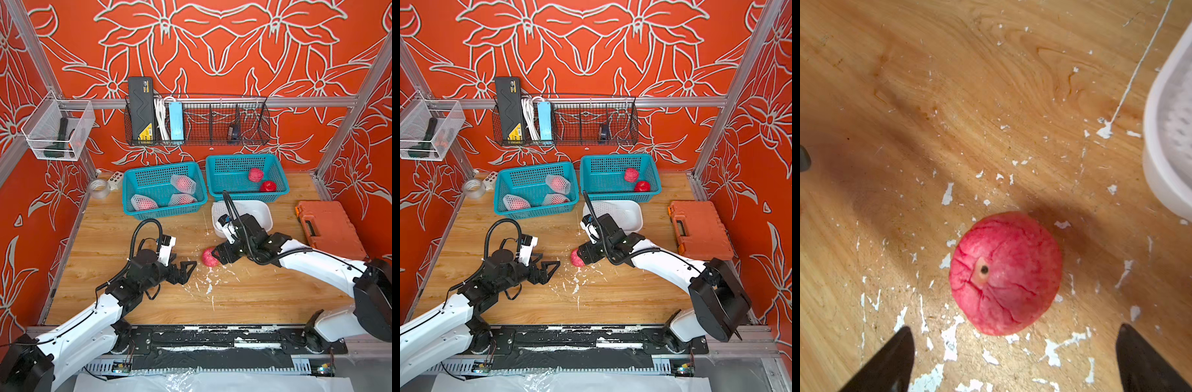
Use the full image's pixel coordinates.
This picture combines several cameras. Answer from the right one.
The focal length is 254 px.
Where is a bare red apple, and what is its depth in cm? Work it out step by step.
Position in the image: (1005, 273)
Edge pixels: (964, 314), (1047, 230)
Span in the image = sqrt((1047 - 964)^2 + (314 - 230)^2) = 118 px
Physical span: about 6.5 cm
Depth = focal length * physical span / span in the image = 254 * 6.5 / 118 = 14.0 cm
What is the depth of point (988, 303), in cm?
13.5
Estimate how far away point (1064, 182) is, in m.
0.200
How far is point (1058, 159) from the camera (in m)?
0.205
